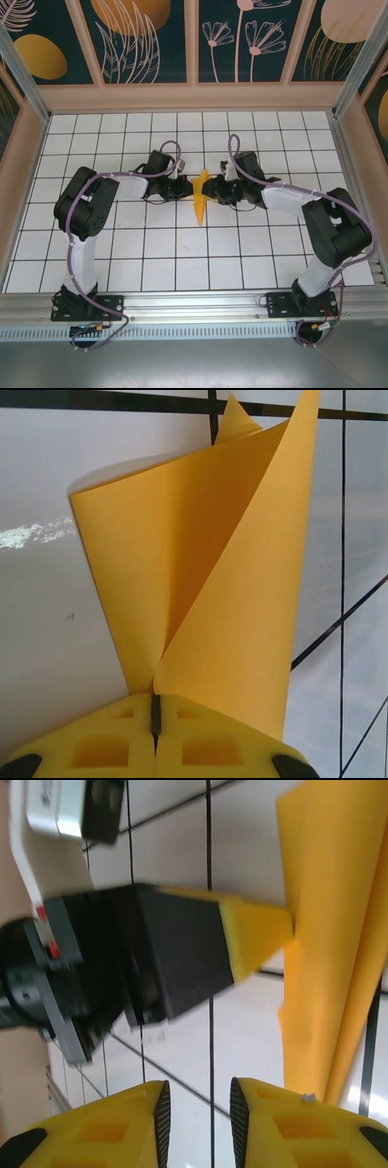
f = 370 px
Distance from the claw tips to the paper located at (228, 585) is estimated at 40 millimetres.
